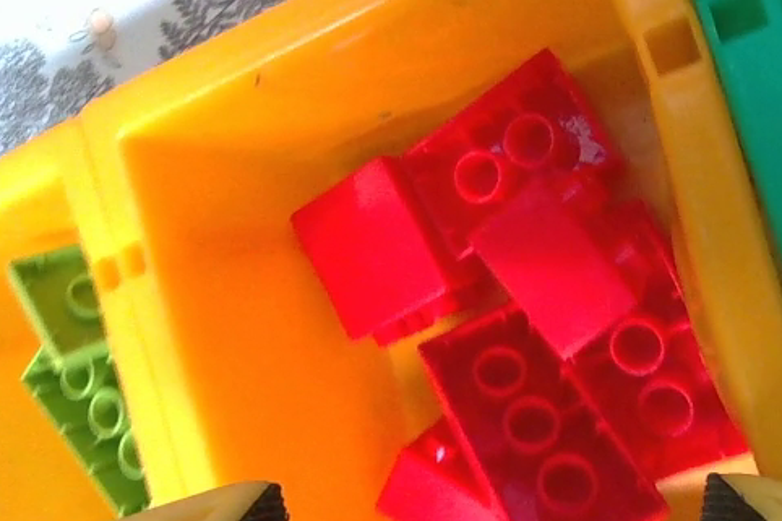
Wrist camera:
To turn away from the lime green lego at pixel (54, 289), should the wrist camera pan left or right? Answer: right
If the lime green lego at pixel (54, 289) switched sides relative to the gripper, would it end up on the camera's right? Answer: yes
